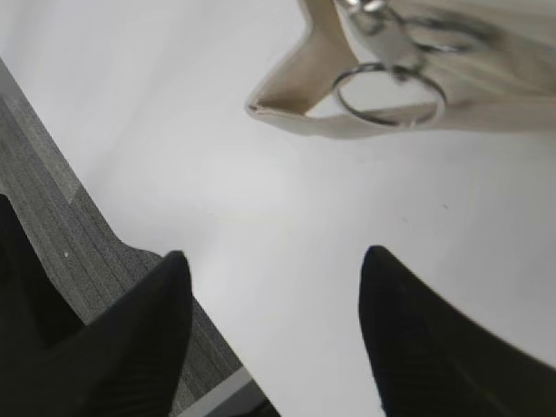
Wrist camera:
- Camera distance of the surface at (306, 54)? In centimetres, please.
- 21.1 centimetres from the camera.
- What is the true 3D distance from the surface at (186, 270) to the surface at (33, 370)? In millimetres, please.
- The distance is about 48 millimetres.
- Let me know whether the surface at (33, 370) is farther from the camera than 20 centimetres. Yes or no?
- No.
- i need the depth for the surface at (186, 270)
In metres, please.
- About 0.116 metres from the camera.
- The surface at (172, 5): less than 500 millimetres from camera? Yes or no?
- Yes.
